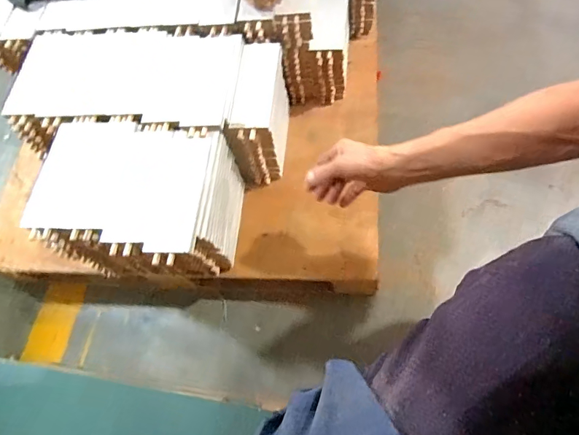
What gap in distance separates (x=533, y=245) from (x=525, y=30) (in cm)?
92.8

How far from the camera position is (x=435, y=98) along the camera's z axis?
3.308 feet

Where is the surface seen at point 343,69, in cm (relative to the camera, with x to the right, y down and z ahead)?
(11.0, -29.5, 79.6)

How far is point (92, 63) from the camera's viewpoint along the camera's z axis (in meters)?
0.73

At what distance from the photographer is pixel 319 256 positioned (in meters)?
0.77

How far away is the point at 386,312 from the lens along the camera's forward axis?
0.81 meters

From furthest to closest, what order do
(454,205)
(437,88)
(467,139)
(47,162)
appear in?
(437,88), (454,205), (47,162), (467,139)

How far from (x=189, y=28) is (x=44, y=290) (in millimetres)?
645

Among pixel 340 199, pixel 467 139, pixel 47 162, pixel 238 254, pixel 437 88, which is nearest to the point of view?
pixel 467 139

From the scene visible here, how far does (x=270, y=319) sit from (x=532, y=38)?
0.99 meters

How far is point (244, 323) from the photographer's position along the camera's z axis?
2.826 ft

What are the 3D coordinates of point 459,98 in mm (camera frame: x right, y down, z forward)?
(434, -304, 1000)

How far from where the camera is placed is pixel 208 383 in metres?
0.82

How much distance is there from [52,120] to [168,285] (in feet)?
1.21

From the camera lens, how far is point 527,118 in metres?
0.39

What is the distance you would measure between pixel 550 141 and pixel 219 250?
1.575 feet

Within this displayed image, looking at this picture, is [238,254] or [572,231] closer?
[572,231]

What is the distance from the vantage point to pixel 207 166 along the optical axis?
61.7cm

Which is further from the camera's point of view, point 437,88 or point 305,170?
point 437,88

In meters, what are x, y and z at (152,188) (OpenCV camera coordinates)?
(-0.199, -0.043, 0.613)

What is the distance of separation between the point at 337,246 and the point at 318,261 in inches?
1.79

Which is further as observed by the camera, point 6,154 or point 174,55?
point 6,154

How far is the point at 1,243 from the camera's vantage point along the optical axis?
0.92 metres
